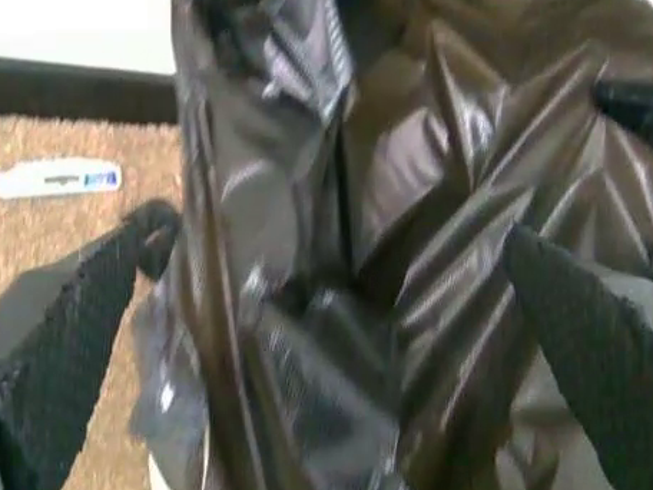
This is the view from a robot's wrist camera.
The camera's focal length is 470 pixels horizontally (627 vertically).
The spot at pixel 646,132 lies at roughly 20.5 centimetres from the camera.
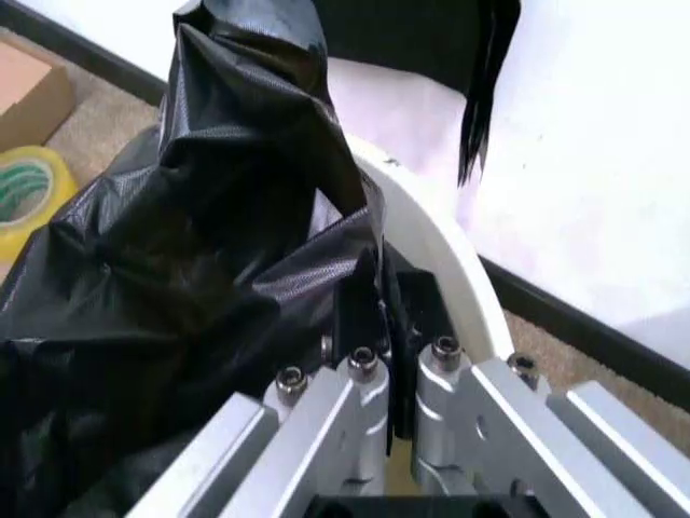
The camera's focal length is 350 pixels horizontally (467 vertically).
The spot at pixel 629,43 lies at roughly 25.7 centimetres from the camera.
